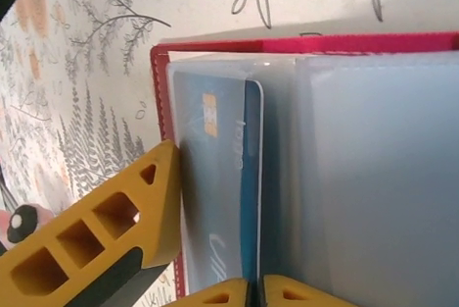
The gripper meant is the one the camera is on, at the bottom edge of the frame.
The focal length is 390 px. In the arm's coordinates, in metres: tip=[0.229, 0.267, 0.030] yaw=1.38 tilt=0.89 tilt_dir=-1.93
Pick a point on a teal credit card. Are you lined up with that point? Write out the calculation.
Teal credit card: pixel (223, 185)
Going straight down, the gripper lands at: (281, 281)
Gap right in the image ≈ -0.019 m
Gap up in the image ≈ 0.022 m
Image right, in the arm's axes = (cos(yaw), sin(yaw)) = (cos(1.38), sin(1.38)) = (0.190, 0.982)
Image up, in the arm's axes = (-sin(yaw), cos(yaw)) = (-0.982, 0.190)
Move = gap right × image right + gap up × image up = -0.019 × (0.190, 0.982) + 0.022 × (-0.982, 0.190) = (-0.025, -0.014) m
New position = tip + move = (0.229, 0.267) + (-0.025, -0.014) = (0.204, 0.253) m
Distance to move = √((-0.025)² + (-0.014)²) = 0.029 m
Lined up (within 0.02 m)? 0.029 ≥ 0.02, so no
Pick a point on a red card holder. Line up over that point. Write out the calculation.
Red card holder: pixel (350, 42)
Going straight down, the gripper lands at: (281, 281)
Gap right in the image ≈ 0.012 m
Gap up in the image ≈ 0.059 m
Image right, in the arm's axes = (cos(yaw), sin(yaw)) = (cos(1.38), sin(1.38)) = (0.190, 0.982)
Image up, in the arm's axes = (-sin(yaw), cos(yaw)) = (-0.982, 0.190)
Move = gap right × image right + gap up × image up = 0.012 × (0.190, 0.982) + 0.059 × (-0.982, 0.190) = (-0.056, 0.023) m
New position = tip + move = (0.229, 0.267) + (-0.056, 0.023) = (0.173, 0.290) m
Distance to move = √((-0.056)² + 0.023²) = 0.061 m
Lined up already (within 0.02 m)? 0.061 ≥ 0.02, so no
